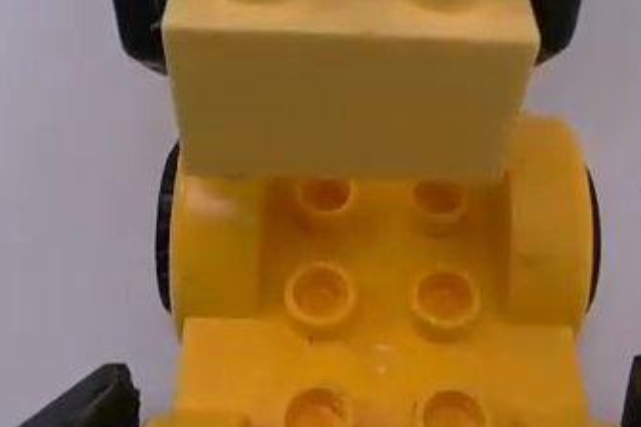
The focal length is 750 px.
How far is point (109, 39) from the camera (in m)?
0.162
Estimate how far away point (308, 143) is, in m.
0.079
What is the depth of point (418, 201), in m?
0.109
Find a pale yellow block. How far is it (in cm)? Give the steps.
Pixel: (348, 101)
Opposite edges: (169, 1), (531, 7)
Size in pixels = √((531 − 169)² + (7 − 1)²) = 362 px
Actual size ≈ 3.4 cm
Depth = focal length × actual size ÷ size in pixels = 750 × 3.4 ÷ 362 = 7.0 cm
